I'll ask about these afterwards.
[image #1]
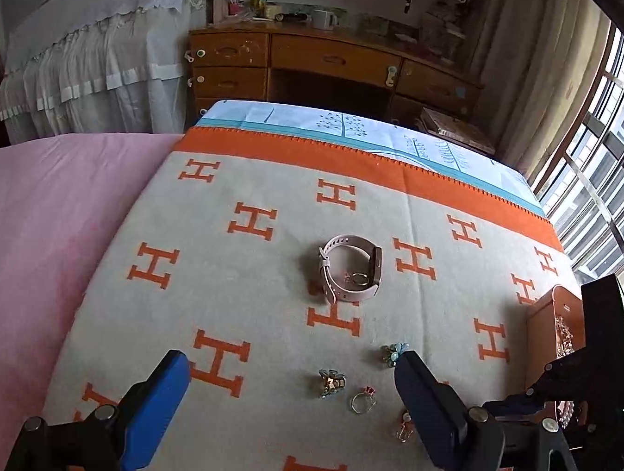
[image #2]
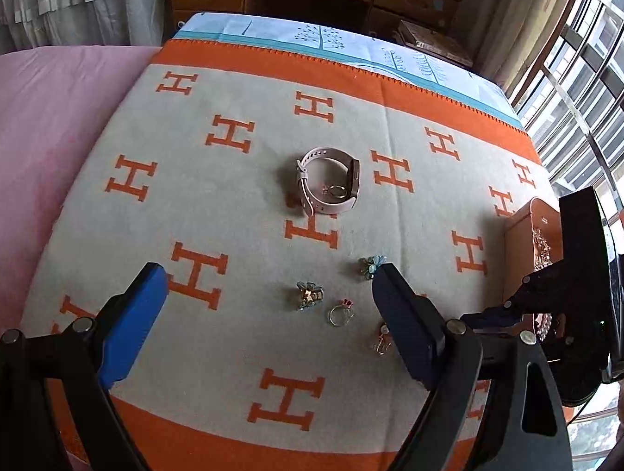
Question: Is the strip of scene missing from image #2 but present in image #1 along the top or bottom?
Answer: Top

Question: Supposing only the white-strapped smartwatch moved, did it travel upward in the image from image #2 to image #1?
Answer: No

